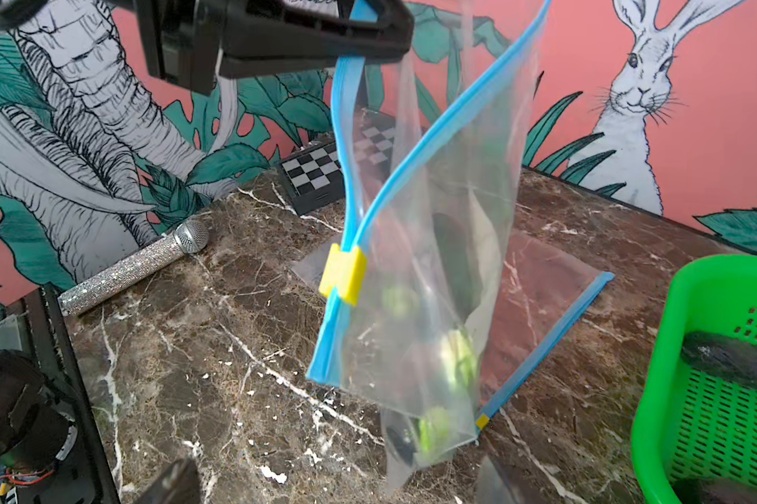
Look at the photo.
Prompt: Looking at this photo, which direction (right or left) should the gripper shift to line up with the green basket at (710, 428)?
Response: right

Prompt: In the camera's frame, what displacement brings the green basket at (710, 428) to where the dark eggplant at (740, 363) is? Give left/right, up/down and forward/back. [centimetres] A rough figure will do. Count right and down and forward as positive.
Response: [3, -6, 0]

